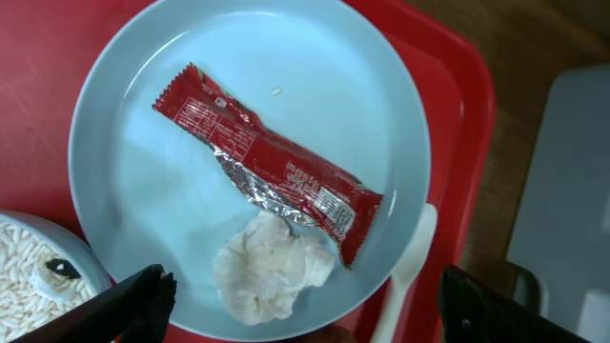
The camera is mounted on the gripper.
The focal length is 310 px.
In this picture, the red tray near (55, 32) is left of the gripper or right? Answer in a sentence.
In the photo, the red tray near (55, 32) is found to the left of the gripper.
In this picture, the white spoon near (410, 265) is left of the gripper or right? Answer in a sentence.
In the photo, the white spoon near (410, 265) is found to the right of the gripper.
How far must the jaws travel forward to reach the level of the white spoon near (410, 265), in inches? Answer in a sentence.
Along the gripper's pointing direction, the white spoon near (410, 265) lies ahead of the fingertips by 3.2in.
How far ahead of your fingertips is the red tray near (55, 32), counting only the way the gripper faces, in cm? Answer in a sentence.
Along the tool axis, the red tray near (55, 32) sits beyond the tool tip by 8.8cm.
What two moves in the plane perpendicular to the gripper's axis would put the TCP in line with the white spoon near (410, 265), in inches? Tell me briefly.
It's 2.7in to the right and 2.7in down.
